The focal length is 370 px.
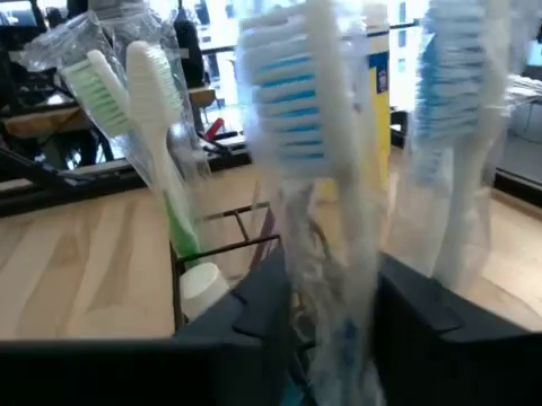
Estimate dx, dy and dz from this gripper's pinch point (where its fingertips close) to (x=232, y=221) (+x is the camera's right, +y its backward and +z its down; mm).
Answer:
(-61, -313, 4)

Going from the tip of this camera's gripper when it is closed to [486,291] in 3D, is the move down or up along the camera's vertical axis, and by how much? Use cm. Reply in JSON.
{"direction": "down", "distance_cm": 5.0}

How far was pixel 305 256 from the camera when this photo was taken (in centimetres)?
8.0

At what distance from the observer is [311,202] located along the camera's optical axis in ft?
0.253

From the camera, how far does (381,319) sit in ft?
0.269

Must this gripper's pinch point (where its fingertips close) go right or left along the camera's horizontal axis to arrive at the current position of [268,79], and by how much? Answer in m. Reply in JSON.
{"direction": "left", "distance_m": 0.018}

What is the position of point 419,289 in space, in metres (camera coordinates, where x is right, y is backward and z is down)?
(0.030, -0.073, 0.018)

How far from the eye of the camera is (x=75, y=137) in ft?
5.161

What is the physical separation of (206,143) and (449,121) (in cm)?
55.6

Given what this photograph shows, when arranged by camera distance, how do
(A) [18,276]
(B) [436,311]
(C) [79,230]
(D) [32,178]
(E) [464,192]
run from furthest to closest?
(D) [32,178] > (C) [79,230] > (A) [18,276] > (E) [464,192] > (B) [436,311]

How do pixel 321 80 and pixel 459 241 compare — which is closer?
pixel 321 80

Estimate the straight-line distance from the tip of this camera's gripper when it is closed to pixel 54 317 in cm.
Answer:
29.1

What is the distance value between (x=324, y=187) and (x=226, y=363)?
4.7cm

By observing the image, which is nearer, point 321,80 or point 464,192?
point 321,80

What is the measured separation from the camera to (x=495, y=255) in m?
0.300

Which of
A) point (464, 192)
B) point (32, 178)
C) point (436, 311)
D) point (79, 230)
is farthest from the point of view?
point (32, 178)

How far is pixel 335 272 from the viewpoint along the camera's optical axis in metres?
0.079

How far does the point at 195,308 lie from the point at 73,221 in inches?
15.80

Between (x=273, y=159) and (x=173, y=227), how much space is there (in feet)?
0.337

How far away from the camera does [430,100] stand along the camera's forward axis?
83 millimetres

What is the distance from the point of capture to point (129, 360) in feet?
0.112

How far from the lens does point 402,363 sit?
0.236 feet

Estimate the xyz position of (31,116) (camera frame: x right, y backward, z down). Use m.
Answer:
(-0.879, -1.396, -0.318)

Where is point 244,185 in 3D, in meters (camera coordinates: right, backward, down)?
(-0.036, -0.515, -0.024)

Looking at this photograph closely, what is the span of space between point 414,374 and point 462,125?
5.6 centimetres

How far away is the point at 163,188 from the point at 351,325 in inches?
4.05

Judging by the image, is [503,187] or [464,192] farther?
[503,187]
